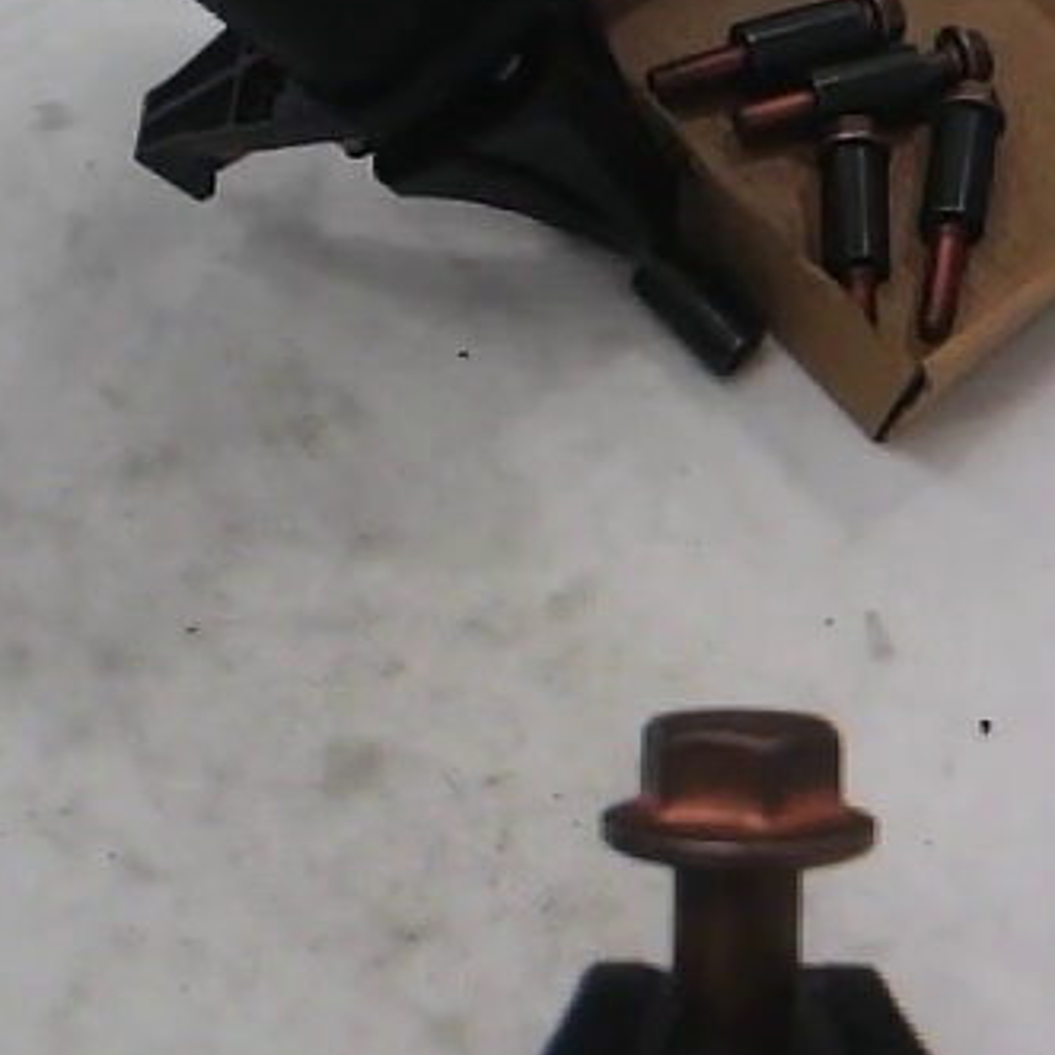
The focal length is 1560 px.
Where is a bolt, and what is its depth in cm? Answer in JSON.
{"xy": [897, 81], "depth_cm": 42.5}
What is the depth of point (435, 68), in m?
0.315
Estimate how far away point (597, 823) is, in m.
0.368
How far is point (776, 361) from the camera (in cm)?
41.3
